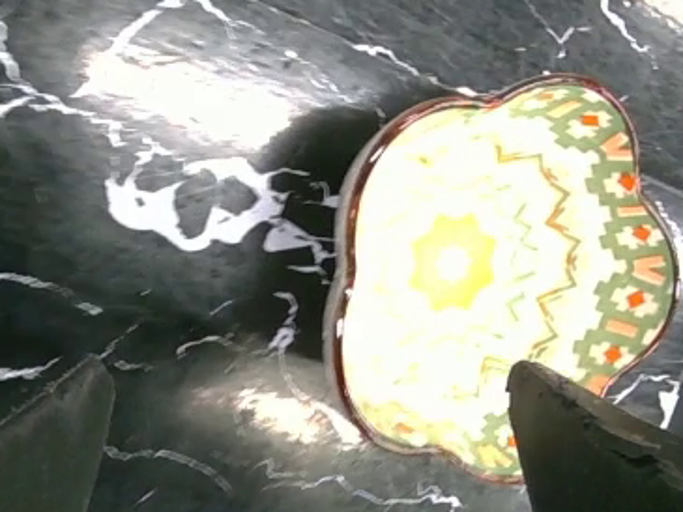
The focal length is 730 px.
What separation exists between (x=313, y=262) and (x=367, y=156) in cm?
4.8

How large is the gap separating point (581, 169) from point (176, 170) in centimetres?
10.5

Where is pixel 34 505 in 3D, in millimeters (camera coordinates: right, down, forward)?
(-47, 38, 108)

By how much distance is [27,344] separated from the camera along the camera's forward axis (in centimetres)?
17.1

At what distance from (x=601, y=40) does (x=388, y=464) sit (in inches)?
5.60

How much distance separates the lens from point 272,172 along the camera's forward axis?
18.9 cm

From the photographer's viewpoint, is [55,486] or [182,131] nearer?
[55,486]

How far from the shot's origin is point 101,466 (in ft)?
0.60

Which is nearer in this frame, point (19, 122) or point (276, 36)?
point (19, 122)

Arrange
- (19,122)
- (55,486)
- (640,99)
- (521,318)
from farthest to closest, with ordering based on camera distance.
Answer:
(640,99)
(521,318)
(19,122)
(55,486)

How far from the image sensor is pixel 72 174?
17.0 cm

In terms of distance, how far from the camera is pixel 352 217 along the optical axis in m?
0.16

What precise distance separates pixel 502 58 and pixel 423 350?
8.6cm

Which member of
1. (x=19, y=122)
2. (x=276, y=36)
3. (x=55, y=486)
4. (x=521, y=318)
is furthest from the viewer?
(x=521, y=318)

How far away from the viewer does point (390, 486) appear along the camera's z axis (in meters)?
0.22

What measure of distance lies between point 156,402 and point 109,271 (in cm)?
3.6

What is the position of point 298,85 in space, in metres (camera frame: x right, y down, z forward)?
(-0.011, -0.044, 0.189)

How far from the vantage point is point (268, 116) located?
18.7 cm

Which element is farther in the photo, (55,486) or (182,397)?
(182,397)

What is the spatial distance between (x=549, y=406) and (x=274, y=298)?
87 mm

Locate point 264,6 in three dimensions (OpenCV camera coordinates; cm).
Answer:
(-1.9, -6.2, 18.3)

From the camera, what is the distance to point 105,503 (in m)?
0.18

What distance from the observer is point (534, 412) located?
5.35 inches
